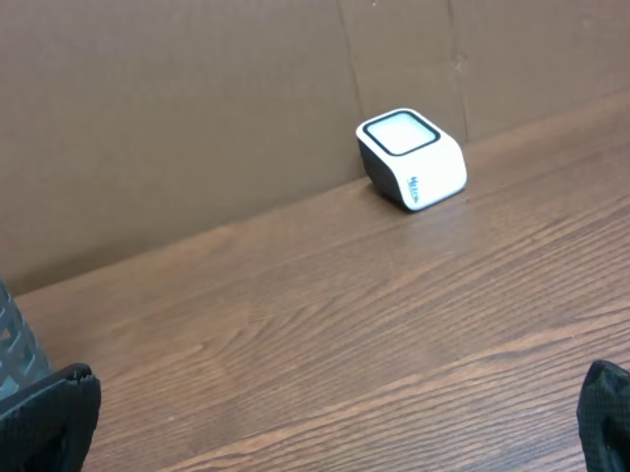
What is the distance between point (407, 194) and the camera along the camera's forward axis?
490mm

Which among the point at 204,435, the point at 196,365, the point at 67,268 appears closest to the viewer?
the point at 204,435

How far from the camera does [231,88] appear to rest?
55.8 cm

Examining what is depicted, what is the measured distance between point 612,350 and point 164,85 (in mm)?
543

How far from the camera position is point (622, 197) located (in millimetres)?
400

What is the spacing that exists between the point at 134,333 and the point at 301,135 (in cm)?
33.3

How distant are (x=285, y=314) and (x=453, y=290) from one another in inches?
6.13

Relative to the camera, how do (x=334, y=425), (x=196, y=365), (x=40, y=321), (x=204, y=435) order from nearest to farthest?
(x=334, y=425) < (x=204, y=435) < (x=196, y=365) < (x=40, y=321)

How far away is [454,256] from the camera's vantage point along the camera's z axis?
403 millimetres

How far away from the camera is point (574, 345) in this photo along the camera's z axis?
0.926 feet

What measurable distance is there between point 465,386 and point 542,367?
0.052 meters

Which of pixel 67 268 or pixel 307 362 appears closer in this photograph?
pixel 307 362

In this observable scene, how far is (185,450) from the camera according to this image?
12.11 inches

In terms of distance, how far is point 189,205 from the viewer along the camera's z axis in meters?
0.622

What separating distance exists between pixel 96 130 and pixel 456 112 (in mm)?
497

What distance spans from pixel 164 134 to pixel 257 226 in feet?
0.571

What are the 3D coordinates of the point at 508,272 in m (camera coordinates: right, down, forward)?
(0.167, 0.031, 0.363)

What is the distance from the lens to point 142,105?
552mm

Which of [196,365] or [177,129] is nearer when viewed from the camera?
[196,365]

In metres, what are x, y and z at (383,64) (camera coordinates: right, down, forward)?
(0.093, -0.231, 0.573)

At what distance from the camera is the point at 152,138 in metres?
0.573

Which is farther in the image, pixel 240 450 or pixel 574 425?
pixel 240 450

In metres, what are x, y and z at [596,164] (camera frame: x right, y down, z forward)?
(0.313, -0.080, 0.465)
